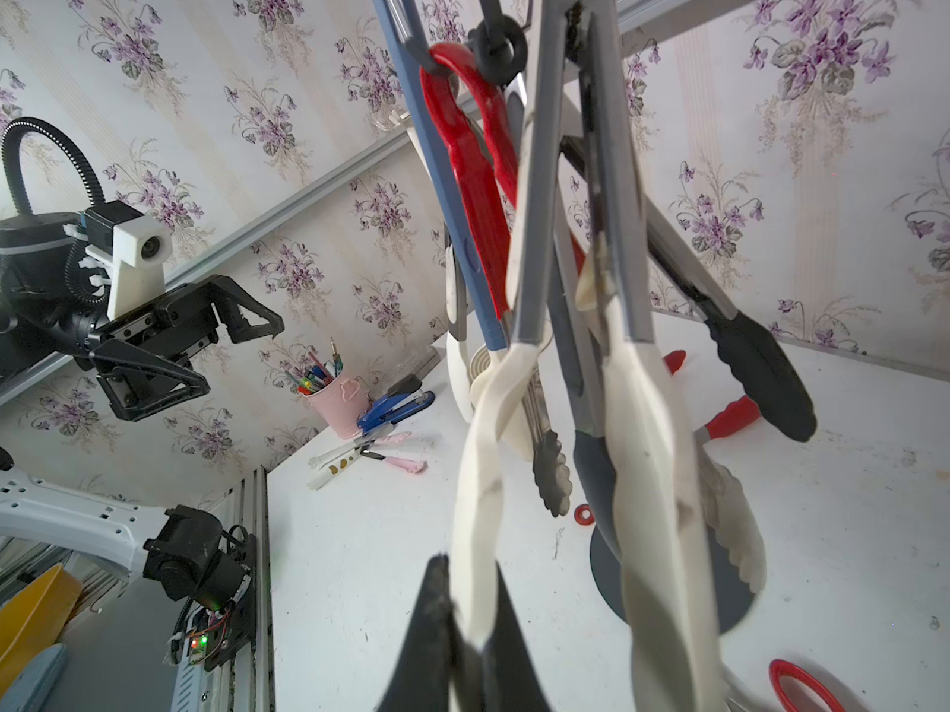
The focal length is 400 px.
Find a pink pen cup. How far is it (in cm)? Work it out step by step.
Pixel: (341, 401)
Endpoints: (325, 420), (363, 385)
Apparent size = √((363 - 325)² + (420 - 385)²) = 52 px
Actual size ≈ 9.4 cm
Depth = focal length · actual size / apparent size = 400 · 9.4 / 52 = 72.3 cm
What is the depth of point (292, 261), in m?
0.823
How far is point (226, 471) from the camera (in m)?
0.866
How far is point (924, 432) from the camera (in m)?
0.352
